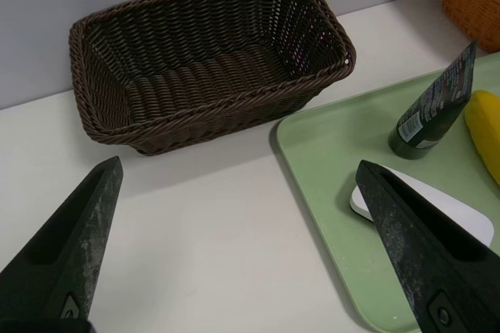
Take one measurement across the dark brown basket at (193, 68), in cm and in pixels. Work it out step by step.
True span ≈ 29.7 cm
Edge pixels: (75, 96), (339, 24)
Span in pixels = √((339 - 75)² + (96 - 24)²) = 274 px
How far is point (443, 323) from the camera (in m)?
0.08
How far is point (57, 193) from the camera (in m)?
0.40
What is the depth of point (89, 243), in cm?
8.8
